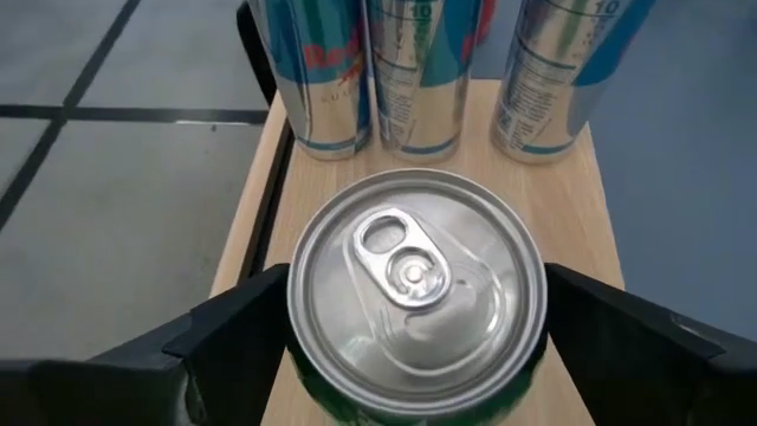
From the end effector fingertips to the upright green can at pixel (416, 290) it is 2.4cm.
